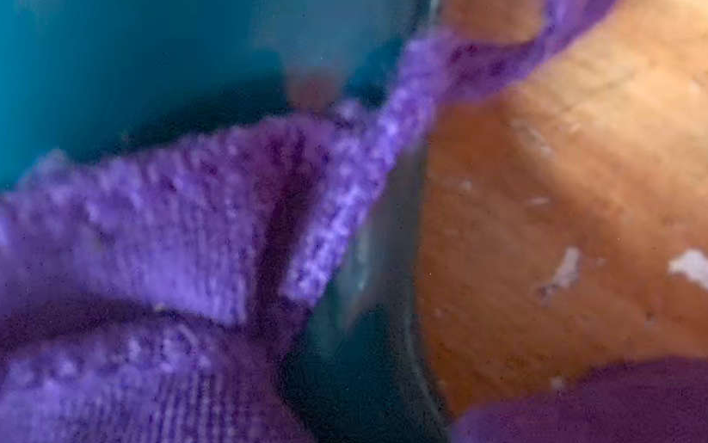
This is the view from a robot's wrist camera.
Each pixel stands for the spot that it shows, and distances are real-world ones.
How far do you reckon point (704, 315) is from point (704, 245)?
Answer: My estimate is 0.010 m.
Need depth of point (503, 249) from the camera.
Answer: Roughly 0.108 m from the viewpoint.
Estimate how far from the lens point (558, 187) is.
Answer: 0.105 m from the camera.
